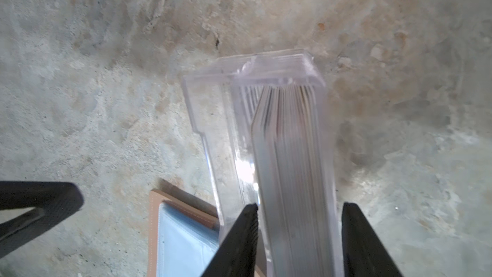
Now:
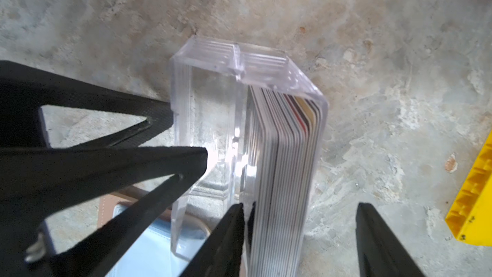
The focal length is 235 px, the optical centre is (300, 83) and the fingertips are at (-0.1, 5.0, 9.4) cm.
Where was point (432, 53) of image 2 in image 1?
out of view
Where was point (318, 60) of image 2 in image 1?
[340, 60]
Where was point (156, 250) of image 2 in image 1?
[194, 253]
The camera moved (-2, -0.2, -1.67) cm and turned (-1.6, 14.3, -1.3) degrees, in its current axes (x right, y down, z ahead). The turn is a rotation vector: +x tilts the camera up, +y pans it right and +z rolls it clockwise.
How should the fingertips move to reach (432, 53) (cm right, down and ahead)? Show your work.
In image 1: out of view, so can't triangulate
Depth ≈ 13.4 cm
Right of the camera = (x − centre x) × depth / focal length = (432 − 300) × 13.4 / 235 = 7.5 cm
Down from the camera = (y − centre y) × depth / focal length = (53 − 83) × 13.4 / 235 = -1.7 cm
From the fingertips = (right, down, depth) − fingertips = (7.5, -1.7, 13.4) − (-0.1, 5.0, 9.4) = (7.6, -6.7, 4.0) cm
Would closing now pinch that exact spot? no
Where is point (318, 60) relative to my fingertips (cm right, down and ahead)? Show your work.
In image 1: (340, 60)
Lens distortion: small
Corrected for the turn = (340, 60) rotated by (1.6, -14.3, 1.3) degrees = (282, 54)
Parallax in x = 282 − 318 = -36 px
Pixels from centre = 282 − 300 = -18 px
Depth = (focal length × move right − pixels from centre × move ahead) / parallax = (235 × (-2) − (-18) × (-1.67)) / (-36) = (-470 − 30.06) / (-36) = -500.06 / (-36) = 13.9 cm
Right of the camera ≈ 1.1 cm
Down from the camera ≈ -1.2 cm
From the fingertips = (right, down, depth) − fingertips = (1.1, -1.2, 13.9) − (-0.1, 5.0, 9.4) = (1.2, -6.2, 4.5) cm
Would closing now pinch that exact spot? no
